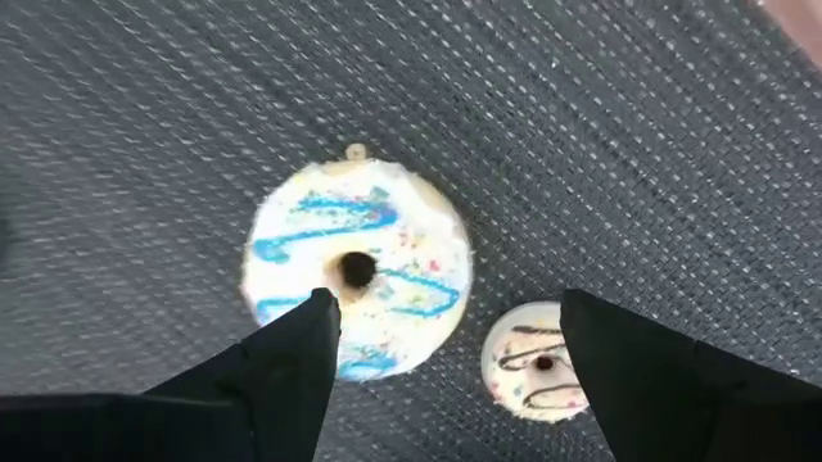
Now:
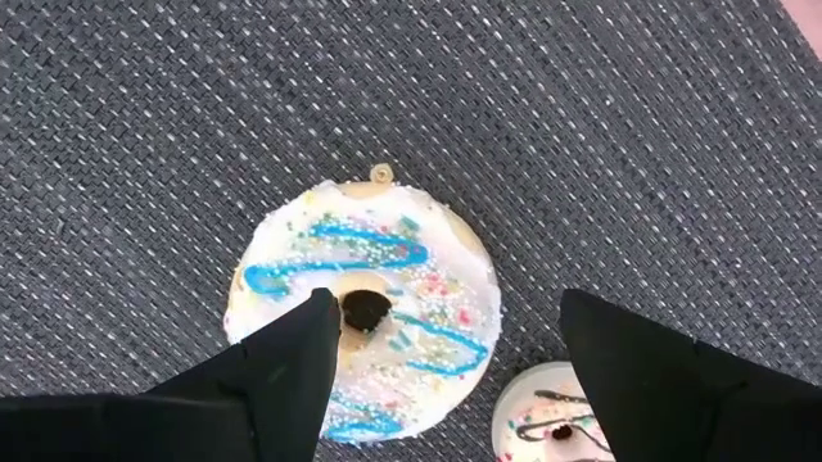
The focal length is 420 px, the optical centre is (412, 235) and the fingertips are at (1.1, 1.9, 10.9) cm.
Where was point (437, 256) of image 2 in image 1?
[405, 216]
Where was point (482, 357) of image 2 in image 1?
[454, 299]
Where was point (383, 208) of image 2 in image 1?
[357, 181]
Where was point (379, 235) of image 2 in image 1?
[354, 204]
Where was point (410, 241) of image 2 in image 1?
[381, 206]
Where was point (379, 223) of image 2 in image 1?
[353, 194]
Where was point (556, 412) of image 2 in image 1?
[532, 344]
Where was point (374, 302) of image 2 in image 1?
[364, 262]
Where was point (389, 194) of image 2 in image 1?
[362, 169]
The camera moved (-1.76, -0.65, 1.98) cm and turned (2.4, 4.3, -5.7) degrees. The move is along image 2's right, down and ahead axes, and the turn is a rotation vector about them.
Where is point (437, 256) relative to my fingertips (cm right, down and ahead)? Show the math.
Match in image 1: (405, 216)
Lens distortion: small
Without the rotation = (405, 216) rotated by (-2.4, -4.3, 5.7) degrees = (374, 231)
Parallax in x = 374 - 437 = -63 px
Pixels from centre = 374 - 412 = -38 px
Depth = (focal length * move right - pixels from centre * move ahead) / parallax = (420 * (-1.76) - (-38) * 1.98) / (-63) = (-739.2 - (-75.24)) / (-63) = -663.96 / (-63) = 10.5 cm
Right of the camera = (x - centre x) * depth / focal length = (437 - 412) * 10.5 / 420 = 0.6 cm
Down from the camera = (y - centre y) * depth / focal length = (256 - 235) * 10.5 / 420 = 0.5 cm
From the fingertips = (right, down, depth) - fingertips = (0.6, 0.5, 10.5) - (1.1, 1.9, 10.9) = (-0.5, -1.4, -0.4) cm
Is that point where the fingertips would close? maybe
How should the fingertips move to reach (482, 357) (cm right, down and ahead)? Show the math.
Match in image 1: (454, 299)
Lens distortion: small
Without the rotation = (454, 299) rotated by (-2.4, -4.3, 5.7) degrees = (415, 319)
Parallax in x = 415 - 482 = -67 px
Pixels from centre = 415 - 412 = 3 px
Depth = (focal length * move right - pixels from centre * move ahead) / parallax = (420 * (-1.76) - 3 * 1.98) / (-67) = (-739.2 - 5.94) / (-67) = -745.14 / (-67) = 11.1 cm
Right of the camera = (x - centre x) * depth / focal length = (482 - 412) * 11.1 / 420 = 1.9 cm
Down from the camera = (y - centre y) * depth / focal length = (357 - 235) * 11.1 / 420 = 3.2 cm
From the fingertips = (right, down, depth) - fingertips = (1.9, 3.2, 11.1) - (1.1, 1.9, 10.9) = (0.8, 1.3, 0.2) cm
Is that point where the fingertips would close? maybe
